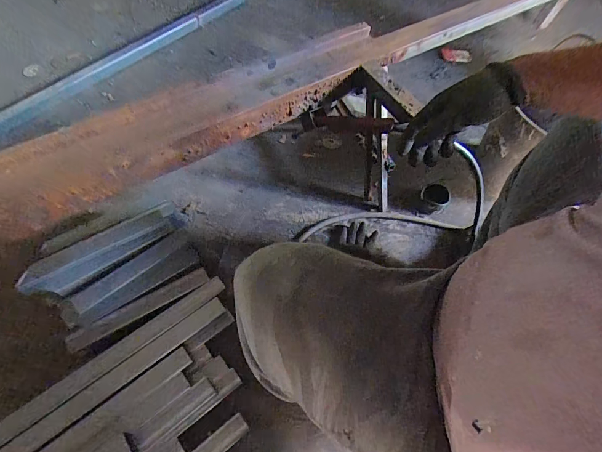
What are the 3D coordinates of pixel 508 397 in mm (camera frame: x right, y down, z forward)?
(130, 108, 216)

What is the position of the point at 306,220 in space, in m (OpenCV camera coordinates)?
(0.015, -0.017, 0.973)

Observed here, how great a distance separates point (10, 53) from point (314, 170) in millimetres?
1198

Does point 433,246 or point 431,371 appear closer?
point 431,371

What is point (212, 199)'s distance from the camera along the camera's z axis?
980 millimetres

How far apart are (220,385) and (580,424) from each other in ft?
2.150

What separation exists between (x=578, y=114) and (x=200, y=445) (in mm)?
835

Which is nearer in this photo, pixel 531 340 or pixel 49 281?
pixel 531 340

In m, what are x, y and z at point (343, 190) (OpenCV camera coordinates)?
(0.125, -0.105, 1.021)

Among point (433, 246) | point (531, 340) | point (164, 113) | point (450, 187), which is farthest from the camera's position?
point (450, 187)

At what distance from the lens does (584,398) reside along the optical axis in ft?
0.591

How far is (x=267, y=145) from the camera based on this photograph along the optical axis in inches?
42.03

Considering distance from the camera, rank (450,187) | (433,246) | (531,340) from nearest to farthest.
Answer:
(531,340) < (433,246) < (450,187)

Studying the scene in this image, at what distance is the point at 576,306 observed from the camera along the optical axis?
229mm

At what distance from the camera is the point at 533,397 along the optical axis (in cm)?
20.2

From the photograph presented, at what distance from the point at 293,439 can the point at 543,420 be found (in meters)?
0.614

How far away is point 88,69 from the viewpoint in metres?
1.196

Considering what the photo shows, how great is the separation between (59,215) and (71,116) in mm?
707

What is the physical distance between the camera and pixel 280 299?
0.321 meters

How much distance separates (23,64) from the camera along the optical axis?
1.245 m

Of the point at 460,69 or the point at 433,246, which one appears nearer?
the point at 433,246

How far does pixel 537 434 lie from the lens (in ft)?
0.601

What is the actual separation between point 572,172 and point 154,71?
1350 millimetres
